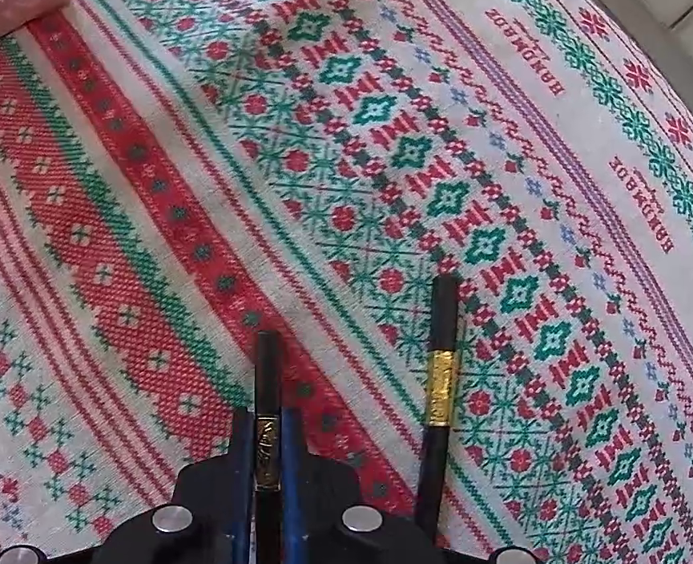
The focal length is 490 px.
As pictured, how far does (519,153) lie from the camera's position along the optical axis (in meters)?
0.14

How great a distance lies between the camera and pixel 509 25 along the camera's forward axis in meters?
0.15

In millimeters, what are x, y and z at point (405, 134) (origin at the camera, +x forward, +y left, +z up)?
(133, -17, 41)

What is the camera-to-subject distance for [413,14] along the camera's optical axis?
0.14 m

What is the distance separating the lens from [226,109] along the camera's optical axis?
0.12 meters

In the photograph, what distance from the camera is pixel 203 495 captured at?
0.08 metres

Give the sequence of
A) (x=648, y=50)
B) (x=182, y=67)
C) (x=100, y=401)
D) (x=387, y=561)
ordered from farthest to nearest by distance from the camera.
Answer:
(x=648, y=50)
(x=182, y=67)
(x=100, y=401)
(x=387, y=561)

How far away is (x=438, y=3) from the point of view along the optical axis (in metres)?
0.14

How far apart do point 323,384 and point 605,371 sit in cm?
8.3

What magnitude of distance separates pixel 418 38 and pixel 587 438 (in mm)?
128

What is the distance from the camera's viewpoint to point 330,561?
0.214ft

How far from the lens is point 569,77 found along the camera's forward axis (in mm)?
149

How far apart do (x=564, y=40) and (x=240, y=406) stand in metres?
0.16

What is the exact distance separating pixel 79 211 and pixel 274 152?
5.3 cm

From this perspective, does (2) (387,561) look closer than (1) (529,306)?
Yes

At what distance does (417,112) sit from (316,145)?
0.03 meters

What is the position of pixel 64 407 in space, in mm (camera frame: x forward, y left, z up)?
(103, 68, -30)

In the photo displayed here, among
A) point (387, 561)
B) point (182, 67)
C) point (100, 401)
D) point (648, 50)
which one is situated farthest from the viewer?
point (648, 50)

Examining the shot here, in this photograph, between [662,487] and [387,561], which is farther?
[662,487]

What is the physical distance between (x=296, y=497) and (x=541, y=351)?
0.08 meters

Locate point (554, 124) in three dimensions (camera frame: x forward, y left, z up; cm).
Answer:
(14.4, -6.8, 5.0)

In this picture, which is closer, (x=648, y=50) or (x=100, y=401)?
(x=100, y=401)

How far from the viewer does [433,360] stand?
0.12 m
